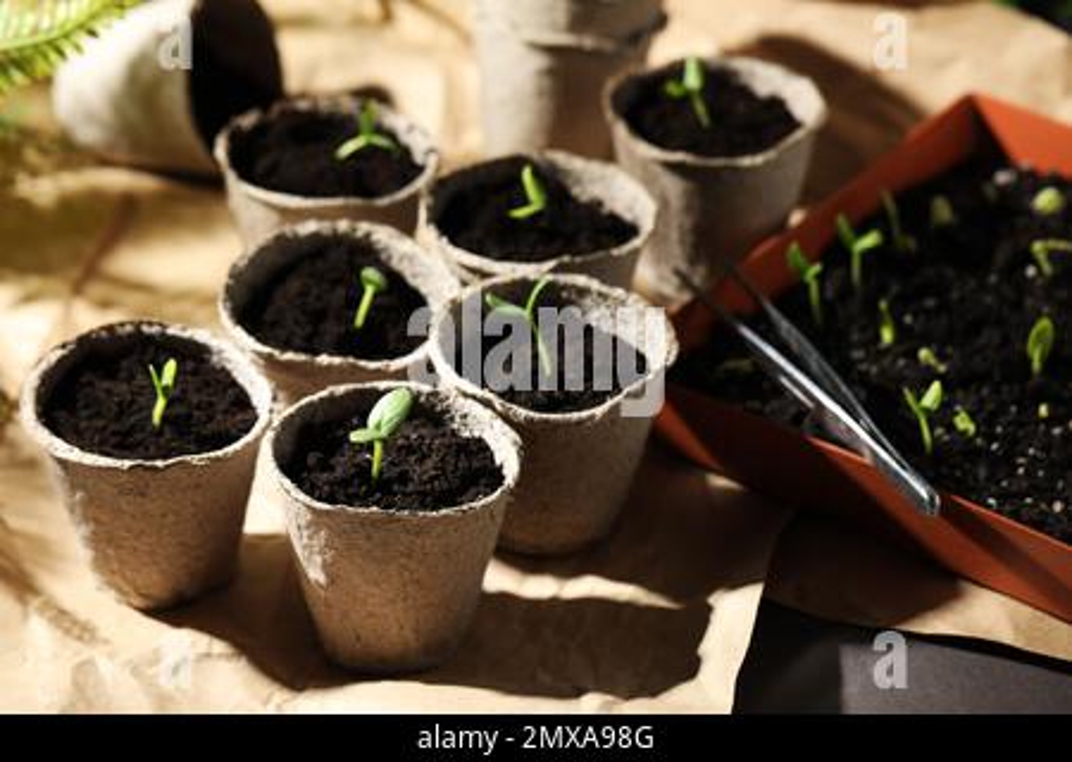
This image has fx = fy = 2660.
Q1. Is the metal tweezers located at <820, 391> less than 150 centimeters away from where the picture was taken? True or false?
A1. true

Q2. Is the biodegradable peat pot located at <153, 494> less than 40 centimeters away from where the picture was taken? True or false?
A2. false

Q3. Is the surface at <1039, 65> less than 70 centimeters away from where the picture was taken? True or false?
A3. false

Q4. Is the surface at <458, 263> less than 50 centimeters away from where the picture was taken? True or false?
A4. false

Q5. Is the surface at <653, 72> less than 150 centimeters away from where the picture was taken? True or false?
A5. true

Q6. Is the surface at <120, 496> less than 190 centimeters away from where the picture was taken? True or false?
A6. true

